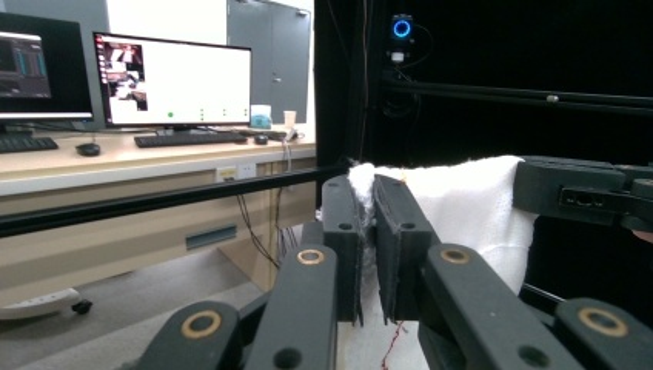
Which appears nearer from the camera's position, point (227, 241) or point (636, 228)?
point (636, 228)

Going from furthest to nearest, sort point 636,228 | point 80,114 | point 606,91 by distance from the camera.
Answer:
point 80,114 > point 606,91 > point 636,228

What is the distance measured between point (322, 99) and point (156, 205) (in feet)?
2.13

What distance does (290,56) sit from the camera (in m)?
4.86

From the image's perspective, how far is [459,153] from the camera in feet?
3.75

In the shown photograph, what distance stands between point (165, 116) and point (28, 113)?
1.495 ft

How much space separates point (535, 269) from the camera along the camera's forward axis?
3.298 feet

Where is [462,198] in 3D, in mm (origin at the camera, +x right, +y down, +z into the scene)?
(65, 6, 161)

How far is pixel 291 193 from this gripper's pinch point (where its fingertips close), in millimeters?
1458

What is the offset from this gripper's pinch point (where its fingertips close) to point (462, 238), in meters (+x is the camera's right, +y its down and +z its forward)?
(0.057, 0.018, 0.050)

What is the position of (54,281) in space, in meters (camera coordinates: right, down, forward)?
(-0.890, 0.314, 1.083)

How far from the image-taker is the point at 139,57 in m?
1.33

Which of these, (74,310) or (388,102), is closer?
(388,102)

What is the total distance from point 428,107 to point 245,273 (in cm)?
124.7

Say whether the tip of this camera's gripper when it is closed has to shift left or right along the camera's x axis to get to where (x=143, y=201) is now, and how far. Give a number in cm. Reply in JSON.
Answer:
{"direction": "left", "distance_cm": 47.6}

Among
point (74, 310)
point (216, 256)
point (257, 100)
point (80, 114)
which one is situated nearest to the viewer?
point (80, 114)

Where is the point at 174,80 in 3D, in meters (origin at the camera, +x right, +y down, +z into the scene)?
(-0.649, -0.445, 1.417)

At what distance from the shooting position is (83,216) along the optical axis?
773 mm

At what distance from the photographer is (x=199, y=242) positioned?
4.463 feet

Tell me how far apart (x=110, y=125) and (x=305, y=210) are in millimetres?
908

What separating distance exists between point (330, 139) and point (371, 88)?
0.783 feet

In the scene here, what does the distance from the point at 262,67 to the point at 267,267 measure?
3707 mm

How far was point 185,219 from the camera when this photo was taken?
1297 mm

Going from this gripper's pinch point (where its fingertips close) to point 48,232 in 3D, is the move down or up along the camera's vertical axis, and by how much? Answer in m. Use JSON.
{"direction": "down", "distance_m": 0.138}

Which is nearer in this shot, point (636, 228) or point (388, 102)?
point (636, 228)

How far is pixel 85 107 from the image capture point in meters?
1.30

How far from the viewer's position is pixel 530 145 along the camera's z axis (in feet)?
3.16
